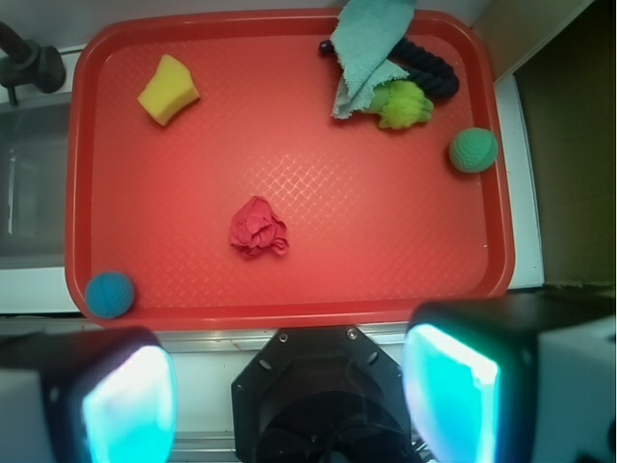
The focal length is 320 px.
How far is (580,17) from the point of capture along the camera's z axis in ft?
0.73

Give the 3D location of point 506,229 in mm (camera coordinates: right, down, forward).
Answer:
(199, -7, 287)

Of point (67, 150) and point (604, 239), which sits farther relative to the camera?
point (67, 150)

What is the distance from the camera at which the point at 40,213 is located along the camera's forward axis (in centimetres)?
29.4

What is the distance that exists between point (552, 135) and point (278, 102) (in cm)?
26.3

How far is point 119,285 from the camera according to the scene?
0.864 feet

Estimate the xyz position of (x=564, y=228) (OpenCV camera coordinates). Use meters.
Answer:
(0.252, -0.007, 0.276)

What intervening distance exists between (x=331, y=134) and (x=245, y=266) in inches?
5.86

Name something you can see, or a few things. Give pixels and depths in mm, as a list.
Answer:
- blue yarn ball (110, 294): 259 mm
- yellow-green toy (403, 104): 276 mm
- green ball (473, 149): 278 mm
- yellow sponge (168, 90): 275 mm
- orange-red tray (174, 261): 291 mm
- red paper (256, 228): 254 mm

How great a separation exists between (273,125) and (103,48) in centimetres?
19.2

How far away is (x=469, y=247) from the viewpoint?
0.30 m

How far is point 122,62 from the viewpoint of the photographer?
307 millimetres

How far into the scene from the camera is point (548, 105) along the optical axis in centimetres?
28.1

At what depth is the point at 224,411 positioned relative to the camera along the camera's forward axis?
0.923 feet

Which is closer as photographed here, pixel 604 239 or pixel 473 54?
pixel 604 239

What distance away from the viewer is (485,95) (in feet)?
0.98

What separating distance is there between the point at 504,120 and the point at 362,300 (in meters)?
0.23
